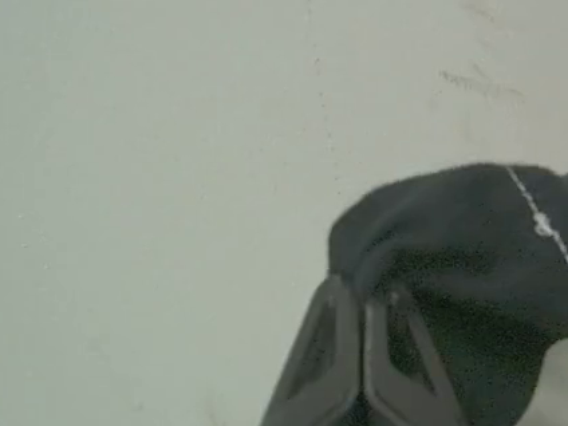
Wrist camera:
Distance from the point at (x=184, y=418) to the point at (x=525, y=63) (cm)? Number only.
15.7
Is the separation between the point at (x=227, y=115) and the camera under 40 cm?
yes
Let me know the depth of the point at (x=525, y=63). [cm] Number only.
20.9
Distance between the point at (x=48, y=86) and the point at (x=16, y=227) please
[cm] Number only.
4.1
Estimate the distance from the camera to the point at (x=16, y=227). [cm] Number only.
20.1
